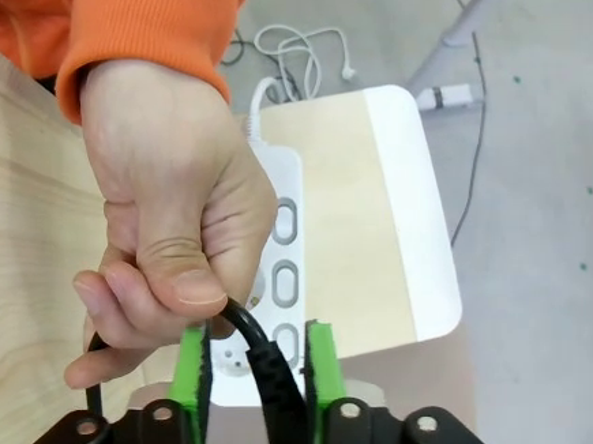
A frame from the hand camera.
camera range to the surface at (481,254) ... 4.5 ft
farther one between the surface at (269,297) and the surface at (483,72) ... the surface at (483,72)
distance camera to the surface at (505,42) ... 4.7 ft
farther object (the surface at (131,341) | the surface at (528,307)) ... the surface at (528,307)
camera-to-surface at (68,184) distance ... 0.9 ft
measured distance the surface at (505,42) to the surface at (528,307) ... 2.7 ft
